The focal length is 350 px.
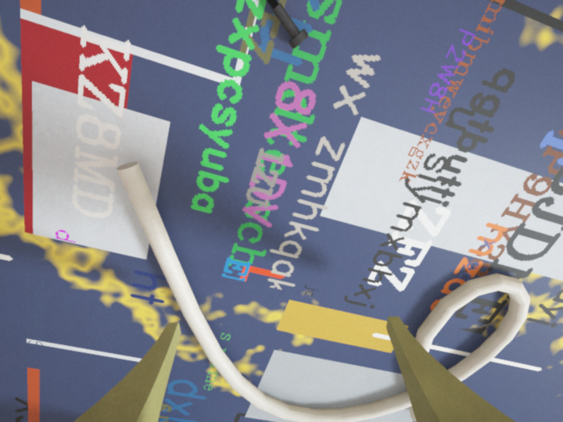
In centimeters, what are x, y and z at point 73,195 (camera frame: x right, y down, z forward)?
(-7.3, -0.5, 12.0)

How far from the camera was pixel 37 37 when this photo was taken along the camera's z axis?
0.321 ft

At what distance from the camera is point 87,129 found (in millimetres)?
110

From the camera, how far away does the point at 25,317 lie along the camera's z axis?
145mm

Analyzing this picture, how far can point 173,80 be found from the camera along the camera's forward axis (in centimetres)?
10.4

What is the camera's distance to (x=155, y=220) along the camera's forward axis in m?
0.12

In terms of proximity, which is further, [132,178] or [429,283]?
[429,283]

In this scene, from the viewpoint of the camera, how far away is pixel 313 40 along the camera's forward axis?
3.97 inches

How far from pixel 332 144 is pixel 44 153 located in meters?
0.10

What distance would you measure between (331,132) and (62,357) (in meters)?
0.15

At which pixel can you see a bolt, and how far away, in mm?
[288, 23], 95 mm

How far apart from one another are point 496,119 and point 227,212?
0.10 meters

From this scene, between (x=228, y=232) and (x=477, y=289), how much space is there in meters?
0.10

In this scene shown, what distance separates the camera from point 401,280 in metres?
0.14

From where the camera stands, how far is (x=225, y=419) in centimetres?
18.3

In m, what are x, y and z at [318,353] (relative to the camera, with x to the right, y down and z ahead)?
(0.017, 0.067, 0.163)

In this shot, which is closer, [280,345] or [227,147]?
[227,147]

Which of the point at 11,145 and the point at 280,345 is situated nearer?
the point at 11,145
